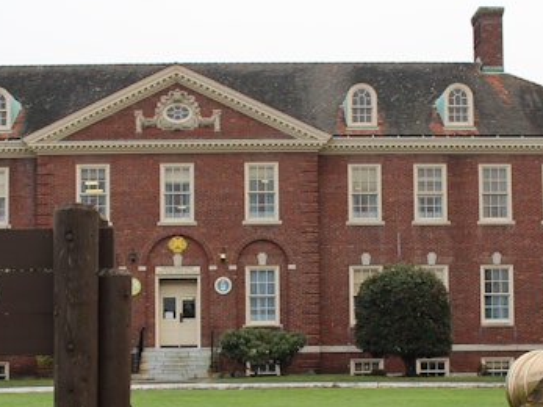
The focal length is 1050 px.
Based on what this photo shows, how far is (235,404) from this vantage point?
20.5 metres

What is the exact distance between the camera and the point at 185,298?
3477 centimetres

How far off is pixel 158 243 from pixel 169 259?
0.64 m

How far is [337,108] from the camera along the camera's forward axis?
123ft

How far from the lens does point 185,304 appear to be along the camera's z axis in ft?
114

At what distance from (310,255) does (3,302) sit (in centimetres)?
2844

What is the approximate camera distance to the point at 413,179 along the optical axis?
1419 inches

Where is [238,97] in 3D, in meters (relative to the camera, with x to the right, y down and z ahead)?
(-1.09, -3.44, 34.80)

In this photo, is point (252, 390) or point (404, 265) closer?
point (252, 390)

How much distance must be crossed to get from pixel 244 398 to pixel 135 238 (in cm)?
1329

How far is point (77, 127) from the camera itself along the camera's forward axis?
34.9 metres

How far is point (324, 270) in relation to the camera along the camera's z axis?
35357 millimetres

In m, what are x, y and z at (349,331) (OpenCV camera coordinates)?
(2.63, 4.29, 34.97)

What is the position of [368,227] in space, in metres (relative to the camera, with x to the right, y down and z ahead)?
(3.29, 0.84, 35.73)

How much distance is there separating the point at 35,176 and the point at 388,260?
12.4 m

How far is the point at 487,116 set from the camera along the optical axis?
3716cm

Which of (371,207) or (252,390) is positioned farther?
(371,207)

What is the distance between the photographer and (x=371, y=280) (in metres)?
32.6

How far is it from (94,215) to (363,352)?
94.3 ft

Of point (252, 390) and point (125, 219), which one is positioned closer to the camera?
point (252, 390)

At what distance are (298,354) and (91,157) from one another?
31.1 ft
